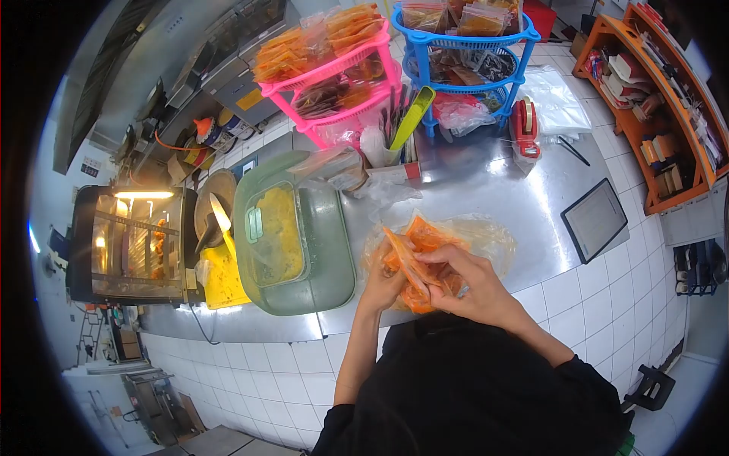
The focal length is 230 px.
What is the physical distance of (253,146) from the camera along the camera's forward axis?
1933 millimetres

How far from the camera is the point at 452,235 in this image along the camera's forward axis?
0.338m

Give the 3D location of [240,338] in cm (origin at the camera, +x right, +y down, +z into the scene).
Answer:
(-53.0, 40.5, 64.7)

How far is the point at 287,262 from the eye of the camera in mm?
602

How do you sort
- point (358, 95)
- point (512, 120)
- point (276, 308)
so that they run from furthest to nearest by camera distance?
1. point (276, 308)
2. point (512, 120)
3. point (358, 95)

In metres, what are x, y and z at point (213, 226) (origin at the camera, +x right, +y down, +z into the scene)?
(-0.617, 0.001, 0.660)

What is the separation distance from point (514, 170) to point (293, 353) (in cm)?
175.4

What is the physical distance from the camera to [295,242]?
1.870 ft

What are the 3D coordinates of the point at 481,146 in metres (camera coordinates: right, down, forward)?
(0.275, -0.233, 0.613)

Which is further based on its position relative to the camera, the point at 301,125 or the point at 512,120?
the point at 512,120

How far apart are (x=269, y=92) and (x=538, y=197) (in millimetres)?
669

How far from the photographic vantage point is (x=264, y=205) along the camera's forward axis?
63.6cm

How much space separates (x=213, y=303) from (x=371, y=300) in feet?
2.530

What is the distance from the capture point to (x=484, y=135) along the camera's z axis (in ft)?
1.994

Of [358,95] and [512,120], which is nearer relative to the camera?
[358,95]

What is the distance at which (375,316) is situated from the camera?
34.3 centimetres

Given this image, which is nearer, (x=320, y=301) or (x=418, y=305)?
(x=418, y=305)

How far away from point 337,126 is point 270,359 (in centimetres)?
181.9

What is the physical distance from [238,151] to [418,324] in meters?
2.463

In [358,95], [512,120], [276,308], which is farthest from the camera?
[276,308]

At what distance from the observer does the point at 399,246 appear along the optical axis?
263 millimetres

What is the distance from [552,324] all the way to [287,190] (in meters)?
1.621

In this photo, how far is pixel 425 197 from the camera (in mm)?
594
